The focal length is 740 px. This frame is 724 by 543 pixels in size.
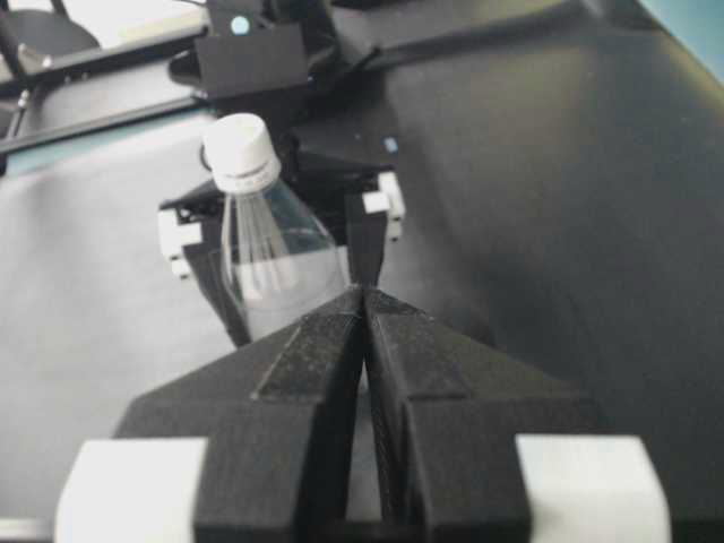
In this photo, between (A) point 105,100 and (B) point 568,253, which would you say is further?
(A) point 105,100

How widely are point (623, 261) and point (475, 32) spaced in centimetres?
38.9

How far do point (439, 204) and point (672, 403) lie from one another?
253 millimetres

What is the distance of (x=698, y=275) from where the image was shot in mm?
497

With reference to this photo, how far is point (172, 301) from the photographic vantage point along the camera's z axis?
1.938ft

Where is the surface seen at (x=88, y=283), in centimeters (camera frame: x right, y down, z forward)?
(-23.1, 0.1, 63.2)

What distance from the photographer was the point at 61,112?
0.86m

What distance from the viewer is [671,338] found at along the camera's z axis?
46.6 cm

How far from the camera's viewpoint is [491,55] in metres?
0.76

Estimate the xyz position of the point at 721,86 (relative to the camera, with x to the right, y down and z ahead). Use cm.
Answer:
(31.7, -17.1, 64.0)

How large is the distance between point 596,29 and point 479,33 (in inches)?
4.84

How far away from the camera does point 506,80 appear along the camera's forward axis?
2.363ft

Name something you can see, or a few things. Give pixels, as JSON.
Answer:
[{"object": "bottle", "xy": [277, 255]}]

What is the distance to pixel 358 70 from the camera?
775 mm

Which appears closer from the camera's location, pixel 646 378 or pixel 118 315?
pixel 646 378

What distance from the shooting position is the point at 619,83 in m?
0.68

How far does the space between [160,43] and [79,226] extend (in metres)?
0.31

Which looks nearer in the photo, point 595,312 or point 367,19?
point 595,312
